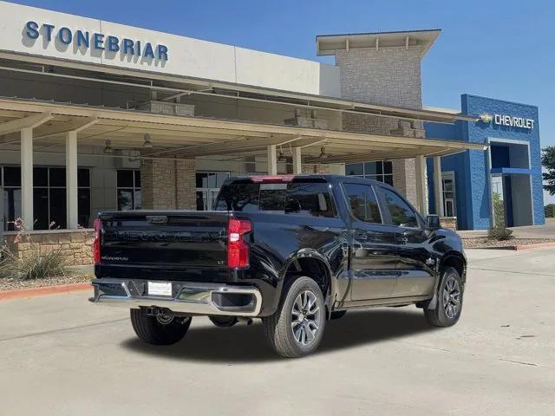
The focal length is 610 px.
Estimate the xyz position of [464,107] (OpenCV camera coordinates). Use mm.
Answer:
(11205, -6005, 36812)

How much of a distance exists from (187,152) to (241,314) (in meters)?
18.2

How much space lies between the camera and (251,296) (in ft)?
18.6

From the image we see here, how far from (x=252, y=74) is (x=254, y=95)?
3.08ft

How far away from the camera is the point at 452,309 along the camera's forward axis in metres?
8.13

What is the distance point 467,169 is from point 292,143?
18.5 m

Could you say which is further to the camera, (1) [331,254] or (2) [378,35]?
(2) [378,35]

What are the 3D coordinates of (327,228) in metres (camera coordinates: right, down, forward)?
(0.53, 0.22, 6.50)

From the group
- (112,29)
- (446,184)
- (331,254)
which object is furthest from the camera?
(446,184)

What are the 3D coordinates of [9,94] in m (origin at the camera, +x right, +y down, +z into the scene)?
(-8.62, -3.66, 19.72)

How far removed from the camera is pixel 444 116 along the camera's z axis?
93.8 feet

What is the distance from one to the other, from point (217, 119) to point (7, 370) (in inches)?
470

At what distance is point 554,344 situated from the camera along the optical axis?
6.96 metres

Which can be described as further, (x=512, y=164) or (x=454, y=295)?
(x=512, y=164)

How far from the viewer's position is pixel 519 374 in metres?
5.66

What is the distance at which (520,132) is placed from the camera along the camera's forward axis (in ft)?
133

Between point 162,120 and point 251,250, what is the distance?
437 inches

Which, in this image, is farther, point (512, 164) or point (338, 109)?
point (512, 164)

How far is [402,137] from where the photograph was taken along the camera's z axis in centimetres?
2291

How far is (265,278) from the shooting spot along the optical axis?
19.0 feet

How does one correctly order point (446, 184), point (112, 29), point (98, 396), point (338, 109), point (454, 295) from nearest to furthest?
point (98, 396), point (454, 295), point (112, 29), point (338, 109), point (446, 184)

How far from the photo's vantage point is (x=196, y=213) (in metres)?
5.78

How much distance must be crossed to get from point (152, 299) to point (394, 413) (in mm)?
2584
